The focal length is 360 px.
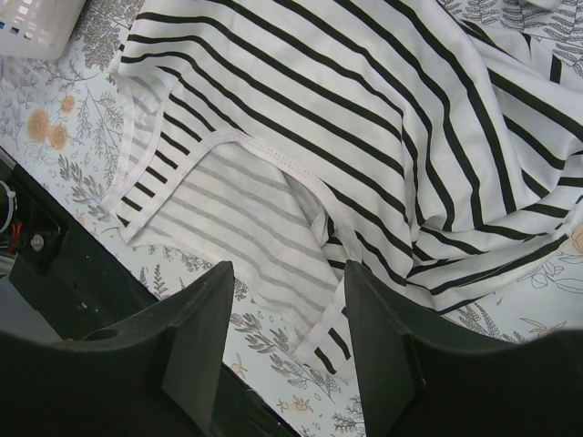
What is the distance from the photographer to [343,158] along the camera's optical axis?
9.41 inches

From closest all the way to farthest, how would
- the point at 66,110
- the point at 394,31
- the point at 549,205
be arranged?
the point at 549,205, the point at 394,31, the point at 66,110

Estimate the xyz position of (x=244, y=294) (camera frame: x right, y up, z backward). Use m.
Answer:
(-0.041, -0.062, -0.307)

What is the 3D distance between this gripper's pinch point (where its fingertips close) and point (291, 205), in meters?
0.11

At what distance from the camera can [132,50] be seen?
0.957ft

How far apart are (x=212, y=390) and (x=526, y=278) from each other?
0.21 m

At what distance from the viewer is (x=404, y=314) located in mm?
88

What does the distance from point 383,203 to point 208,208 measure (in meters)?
0.17

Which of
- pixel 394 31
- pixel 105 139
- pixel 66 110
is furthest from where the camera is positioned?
pixel 66 110

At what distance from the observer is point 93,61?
38.2cm

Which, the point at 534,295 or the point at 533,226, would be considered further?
the point at 534,295

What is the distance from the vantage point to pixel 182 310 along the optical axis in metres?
0.09

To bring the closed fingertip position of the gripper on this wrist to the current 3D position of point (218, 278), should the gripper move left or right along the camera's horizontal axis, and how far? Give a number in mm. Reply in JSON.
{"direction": "left", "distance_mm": 23}

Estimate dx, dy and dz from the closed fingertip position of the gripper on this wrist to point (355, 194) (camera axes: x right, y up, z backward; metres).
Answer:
(0.043, 0.038, -0.086)

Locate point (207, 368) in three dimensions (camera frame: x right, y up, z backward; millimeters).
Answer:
(-25, -42, -103)

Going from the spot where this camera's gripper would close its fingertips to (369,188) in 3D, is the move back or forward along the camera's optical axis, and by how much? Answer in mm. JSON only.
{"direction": "forward", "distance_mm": 80}

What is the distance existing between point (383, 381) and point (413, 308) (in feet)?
0.07

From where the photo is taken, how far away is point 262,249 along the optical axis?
0.929ft

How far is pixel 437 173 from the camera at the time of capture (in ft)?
0.67

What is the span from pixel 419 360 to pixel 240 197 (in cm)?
24.7

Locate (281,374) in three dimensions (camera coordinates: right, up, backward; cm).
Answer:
(-0.8, -12.5, -29.3)

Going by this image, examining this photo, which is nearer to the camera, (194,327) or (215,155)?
(194,327)

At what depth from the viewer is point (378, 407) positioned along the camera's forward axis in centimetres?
9.0

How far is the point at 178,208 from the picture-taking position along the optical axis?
13.16 inches

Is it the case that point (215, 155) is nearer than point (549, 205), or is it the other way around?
point (549, 205)

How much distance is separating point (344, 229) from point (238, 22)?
0.17 m

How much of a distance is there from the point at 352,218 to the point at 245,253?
0.11 m
